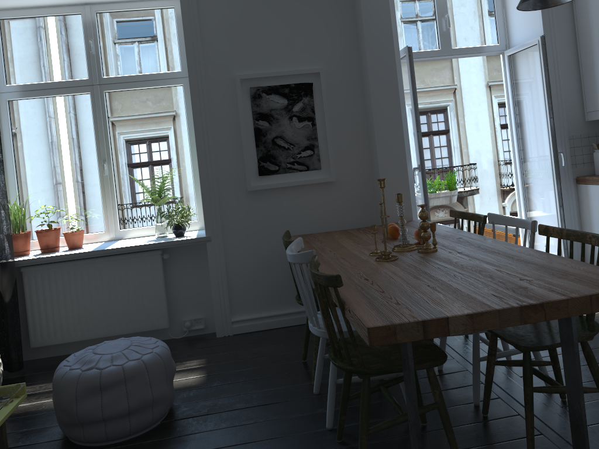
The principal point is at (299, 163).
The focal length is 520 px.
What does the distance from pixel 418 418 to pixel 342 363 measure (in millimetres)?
393

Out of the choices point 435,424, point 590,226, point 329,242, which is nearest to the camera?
point 435,424

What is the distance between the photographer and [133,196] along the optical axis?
14.2 ft

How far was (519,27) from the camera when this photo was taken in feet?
15.0

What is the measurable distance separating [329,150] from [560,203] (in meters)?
1.94

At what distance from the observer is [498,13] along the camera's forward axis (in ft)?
15.6

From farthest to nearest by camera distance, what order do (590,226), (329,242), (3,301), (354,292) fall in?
(590,226) > (3,301) > (329,242) > (354,292)

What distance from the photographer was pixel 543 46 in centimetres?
418

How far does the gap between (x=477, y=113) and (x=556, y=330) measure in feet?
37.6

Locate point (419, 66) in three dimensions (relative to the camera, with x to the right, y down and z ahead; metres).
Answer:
(2.99, -2.41, 12.83)

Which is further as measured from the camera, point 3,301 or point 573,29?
point 573,29

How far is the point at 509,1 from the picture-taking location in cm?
468

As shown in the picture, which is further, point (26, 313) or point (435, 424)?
point (26, 313)

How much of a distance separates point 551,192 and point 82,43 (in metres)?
12.9

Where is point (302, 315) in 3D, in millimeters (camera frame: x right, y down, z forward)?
(20, 1178, 3981)

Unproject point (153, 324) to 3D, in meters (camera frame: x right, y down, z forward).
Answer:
(-1.10, 1.22, 3.87)

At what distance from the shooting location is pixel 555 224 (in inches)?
531

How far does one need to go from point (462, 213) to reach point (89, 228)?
296 cm

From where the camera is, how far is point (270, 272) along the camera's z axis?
3972 mm

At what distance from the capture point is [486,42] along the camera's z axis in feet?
80.6

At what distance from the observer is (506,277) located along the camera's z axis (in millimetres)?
2018

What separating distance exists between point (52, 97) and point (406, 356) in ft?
12.0

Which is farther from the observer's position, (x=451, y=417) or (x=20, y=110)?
(x=20, y=110)
